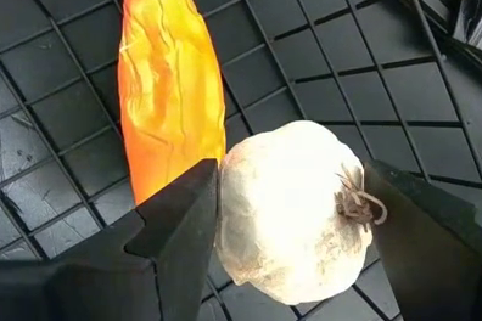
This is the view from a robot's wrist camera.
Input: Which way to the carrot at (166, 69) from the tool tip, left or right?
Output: Left
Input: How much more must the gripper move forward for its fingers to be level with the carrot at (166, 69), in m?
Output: 0.060m
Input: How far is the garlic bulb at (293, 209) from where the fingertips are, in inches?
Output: 0.5in
